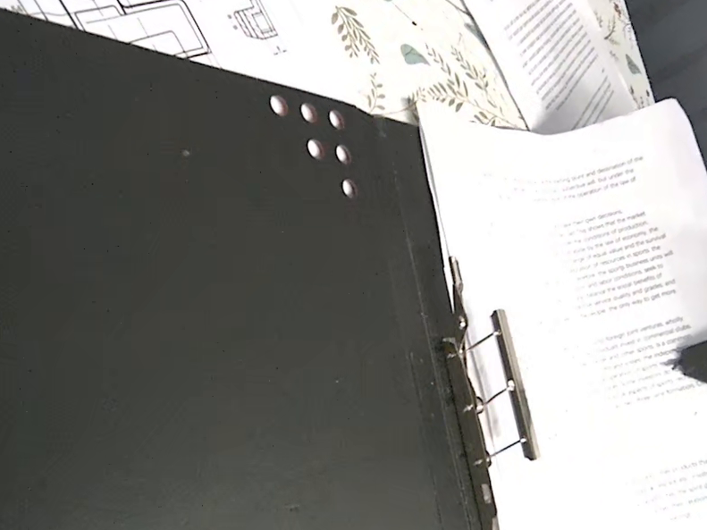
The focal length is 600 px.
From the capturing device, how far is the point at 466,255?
1.039ft

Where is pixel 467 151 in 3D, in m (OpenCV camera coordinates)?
(0.066, -0.057, 0.350)

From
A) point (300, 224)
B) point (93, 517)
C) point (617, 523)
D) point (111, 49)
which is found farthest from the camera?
point (617, 523)

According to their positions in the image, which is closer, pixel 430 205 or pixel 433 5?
pixel 430 205

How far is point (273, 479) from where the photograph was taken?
0.659 ft

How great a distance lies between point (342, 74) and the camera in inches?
11.76

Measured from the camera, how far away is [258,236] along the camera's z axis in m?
0.231

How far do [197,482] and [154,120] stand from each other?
0.377 feet

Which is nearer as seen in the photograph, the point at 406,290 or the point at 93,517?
the point at 93,517

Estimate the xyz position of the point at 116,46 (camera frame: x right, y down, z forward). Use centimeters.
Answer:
(-7.8, -6.6, 22.0)

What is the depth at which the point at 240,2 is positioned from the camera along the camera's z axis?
267 mm

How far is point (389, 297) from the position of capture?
0.878 ft

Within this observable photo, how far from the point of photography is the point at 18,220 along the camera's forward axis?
0.178 meters

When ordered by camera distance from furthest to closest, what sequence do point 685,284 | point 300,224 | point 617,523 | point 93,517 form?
point 685,284, point 617,523, point 300,224, point 93,517

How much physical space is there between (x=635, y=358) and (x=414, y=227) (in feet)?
0.563

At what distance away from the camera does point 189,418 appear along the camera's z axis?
0.189 meters

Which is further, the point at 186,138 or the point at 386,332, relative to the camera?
the point at 386,332

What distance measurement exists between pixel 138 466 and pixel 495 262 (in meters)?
0.221

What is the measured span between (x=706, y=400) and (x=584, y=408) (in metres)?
0.073

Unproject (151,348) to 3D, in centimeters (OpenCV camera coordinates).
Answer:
(-6.2, 2.5, 19.0)

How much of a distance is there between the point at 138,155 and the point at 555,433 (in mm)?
247

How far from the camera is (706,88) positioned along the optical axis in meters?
0.637

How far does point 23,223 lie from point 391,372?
14.3 cm
